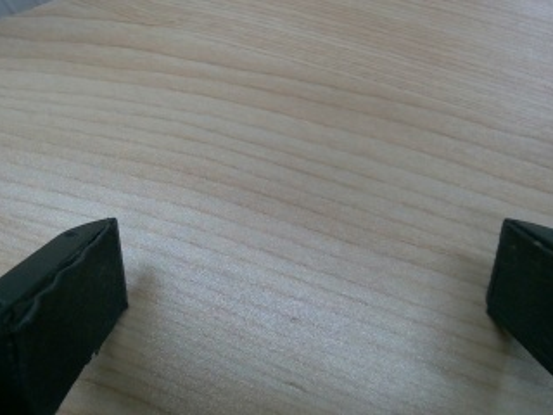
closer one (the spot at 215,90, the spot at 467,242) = spot at 467,242
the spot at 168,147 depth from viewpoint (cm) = 11.5
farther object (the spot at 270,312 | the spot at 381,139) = spot at 381,139
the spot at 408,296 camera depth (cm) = 9.5
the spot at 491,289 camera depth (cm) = 9.0
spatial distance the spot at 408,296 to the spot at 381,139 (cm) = 4.9
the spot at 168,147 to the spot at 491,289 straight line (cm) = 9.6
